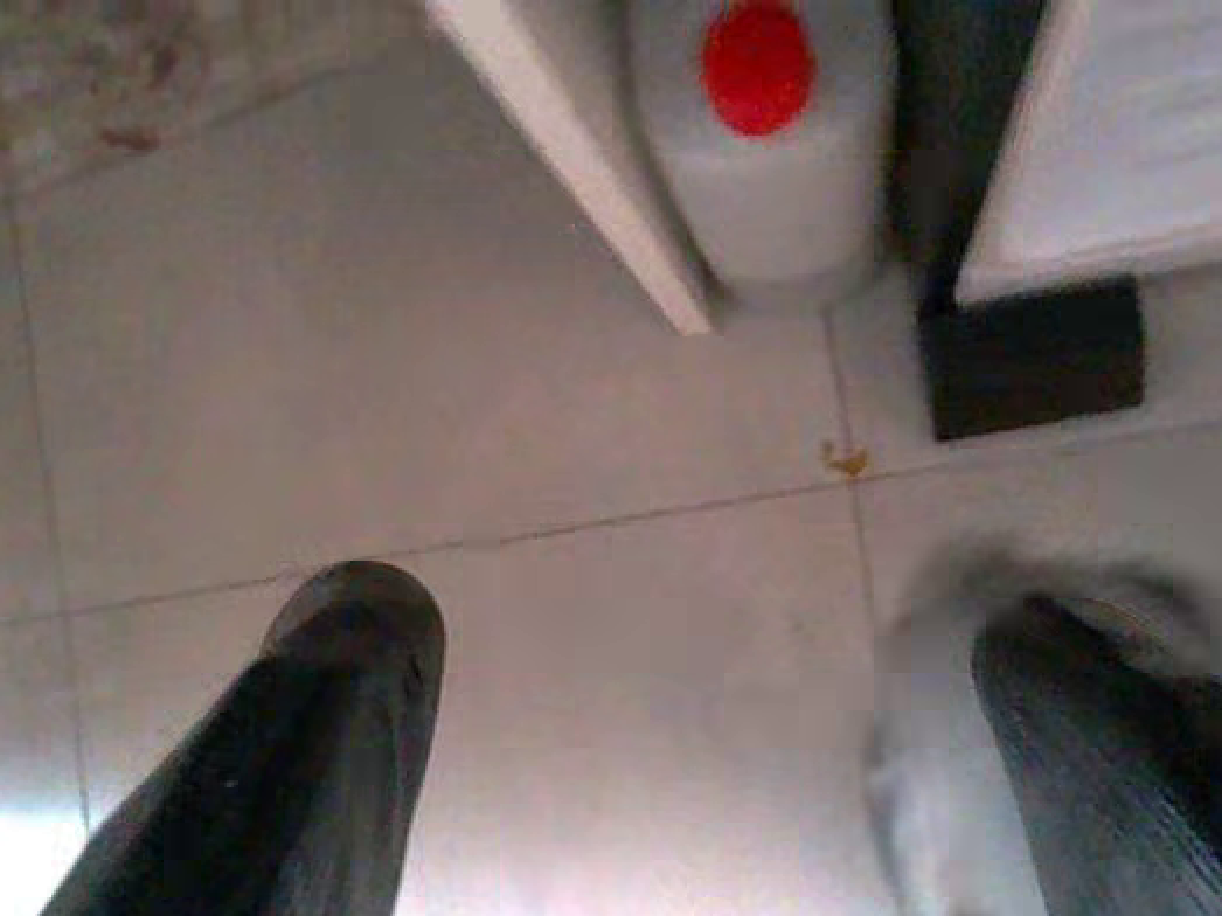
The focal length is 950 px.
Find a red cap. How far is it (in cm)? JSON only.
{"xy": [760, 127], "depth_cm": 33.9}
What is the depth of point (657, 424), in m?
0.588
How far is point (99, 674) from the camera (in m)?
0.702
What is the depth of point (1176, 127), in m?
0.428
